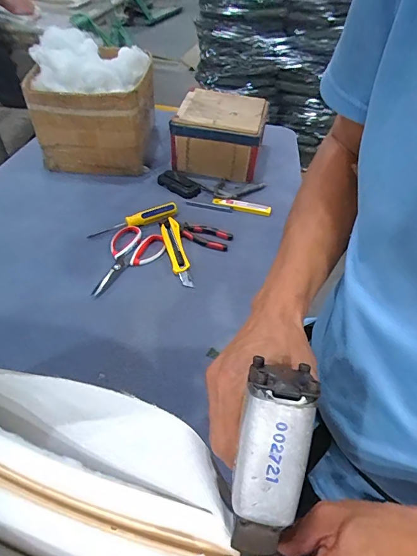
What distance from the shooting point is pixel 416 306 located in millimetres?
259

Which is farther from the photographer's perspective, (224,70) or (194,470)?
(224,70)

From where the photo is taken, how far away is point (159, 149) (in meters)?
0.975

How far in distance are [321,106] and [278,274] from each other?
82.66 inches

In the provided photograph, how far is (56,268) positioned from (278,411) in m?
0.592

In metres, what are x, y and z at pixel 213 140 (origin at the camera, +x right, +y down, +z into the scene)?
(0.011, -0.329, 0.879)

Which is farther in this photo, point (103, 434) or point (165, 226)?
point (165, 226)

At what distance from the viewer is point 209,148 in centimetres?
88.2

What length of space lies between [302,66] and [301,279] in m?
2.020

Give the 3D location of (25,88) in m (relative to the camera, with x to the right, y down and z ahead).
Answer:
(-0.403, -0.418, 0.809)

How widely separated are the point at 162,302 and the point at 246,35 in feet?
5.449

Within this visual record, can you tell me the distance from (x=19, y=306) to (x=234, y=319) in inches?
14.57

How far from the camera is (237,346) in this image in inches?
11.48

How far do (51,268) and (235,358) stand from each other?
532 millimetres

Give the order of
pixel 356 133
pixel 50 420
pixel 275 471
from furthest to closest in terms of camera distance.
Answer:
1. pixel 356 133
2. pixel 50 420
3. pixel 275 471

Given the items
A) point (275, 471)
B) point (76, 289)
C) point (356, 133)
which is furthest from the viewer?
point (76, 289)

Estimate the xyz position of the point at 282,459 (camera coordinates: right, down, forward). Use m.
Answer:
(0.044, 0.107, 0.217)

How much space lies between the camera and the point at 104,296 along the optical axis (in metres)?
0.653

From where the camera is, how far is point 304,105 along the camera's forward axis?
6.841 feet

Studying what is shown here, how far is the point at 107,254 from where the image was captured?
725 mm

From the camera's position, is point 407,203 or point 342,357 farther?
point 342,357

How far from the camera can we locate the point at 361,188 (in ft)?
0.943

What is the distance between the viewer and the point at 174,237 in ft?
2.444
